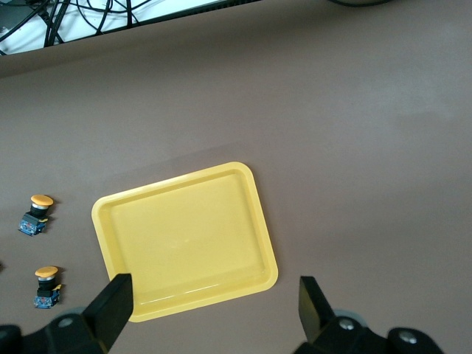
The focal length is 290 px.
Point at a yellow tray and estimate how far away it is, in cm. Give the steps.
Location: (189, 235)
Opposite edges: (106, 264), (264, 221)
Size in pixels = √((264 − 106)² + (264 − 221)²) = 164 px
Real size ≈ 33.1 cm
Distance from the camera = focal length × real size / size in pixels = 290 × 33.1 / 164 = 58.5 cm
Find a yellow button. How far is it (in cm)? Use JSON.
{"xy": [43, 200], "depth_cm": 57.7}
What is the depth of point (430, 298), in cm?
58.8
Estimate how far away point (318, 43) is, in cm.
57.8
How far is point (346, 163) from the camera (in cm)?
58.4
